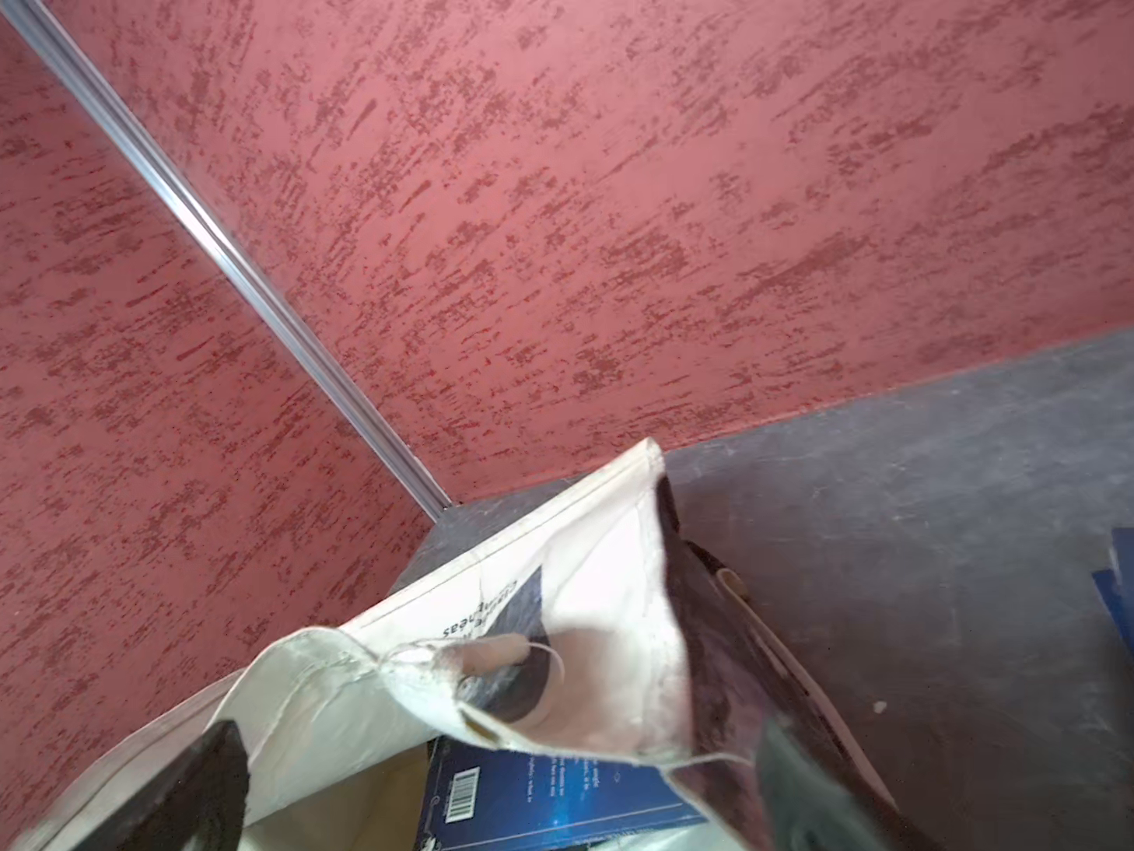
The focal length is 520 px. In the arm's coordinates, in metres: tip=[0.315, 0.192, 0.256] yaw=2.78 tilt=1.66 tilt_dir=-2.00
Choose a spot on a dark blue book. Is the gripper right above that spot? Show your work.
Dark blue book: at (550, 796)
Spot straight below the gripper: below the picture
Error right in the picture ≈ -0.094 m
Error up in the picture ≈ 0.149 m
Picture right, in the arm's axes = (cos(yaw), sin(yaw)) = (cos(2.78), sin(2.78)) = (-0.935, 0.354)
Picture up, in the arm's axes = (-sin(yaw), cos(yaw)) = (-0.354, -0.935)
Move = error right × picture right + error up × picture up = -0.094 × (-0.935, 0.354) + 0.149 × (-0.354, -0.935) = (0.035, -0.173) m
Goal = tip + move = (0.315, 0.192) + (0.035, -0.173) = (0.350, 0.019) m
Distance to move = √(0.035² + (-0.173)²) = 0.177 m
Lined up (within 0.02 m)? 0.177 ≥ 0.02, so no
